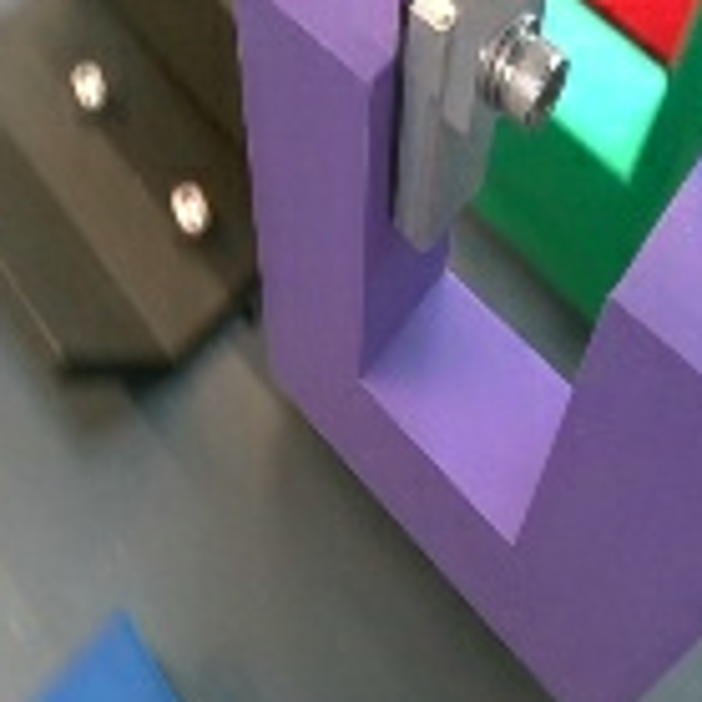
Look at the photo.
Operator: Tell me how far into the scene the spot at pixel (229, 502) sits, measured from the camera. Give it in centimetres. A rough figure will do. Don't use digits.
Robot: twenty centimetres
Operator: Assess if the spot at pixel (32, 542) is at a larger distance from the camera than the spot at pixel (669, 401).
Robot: yep
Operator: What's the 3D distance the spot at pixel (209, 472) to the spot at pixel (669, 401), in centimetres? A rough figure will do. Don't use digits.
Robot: thirteen centimetres
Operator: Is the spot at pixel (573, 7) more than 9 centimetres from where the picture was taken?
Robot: yep
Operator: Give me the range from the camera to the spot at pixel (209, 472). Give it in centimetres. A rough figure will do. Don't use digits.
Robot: twenty-one centimetres
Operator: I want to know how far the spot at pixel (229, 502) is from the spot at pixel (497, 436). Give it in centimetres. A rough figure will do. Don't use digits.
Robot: seven centimetres
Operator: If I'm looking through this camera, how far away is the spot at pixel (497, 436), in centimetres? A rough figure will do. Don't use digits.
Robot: seventeen centimetres
